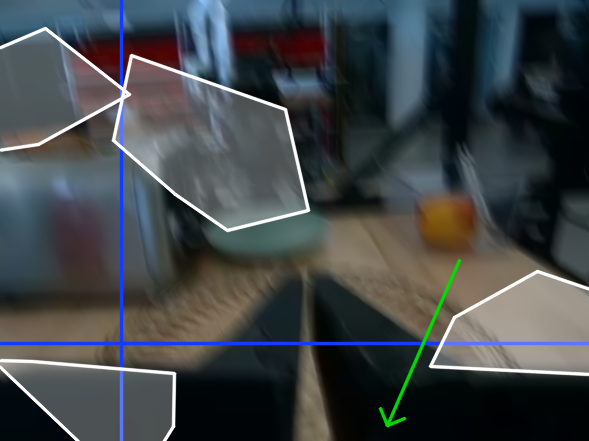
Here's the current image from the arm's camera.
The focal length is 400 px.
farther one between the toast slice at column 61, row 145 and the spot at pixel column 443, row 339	The toast slice at column 61, row 145
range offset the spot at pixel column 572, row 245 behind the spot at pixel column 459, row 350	93 in
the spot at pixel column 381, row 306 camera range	18 in
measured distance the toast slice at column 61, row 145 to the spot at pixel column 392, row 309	17 in
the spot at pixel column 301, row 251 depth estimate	23 in
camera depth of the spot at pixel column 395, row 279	20 in
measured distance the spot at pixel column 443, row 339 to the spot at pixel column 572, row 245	115 in
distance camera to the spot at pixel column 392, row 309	18 in
